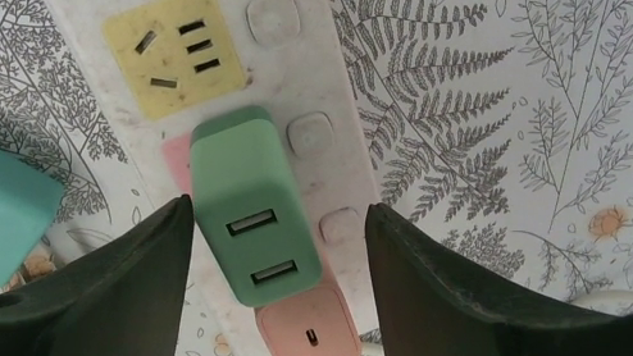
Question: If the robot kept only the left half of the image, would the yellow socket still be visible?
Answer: Yes.

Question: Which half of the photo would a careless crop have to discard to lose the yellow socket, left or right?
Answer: Left.

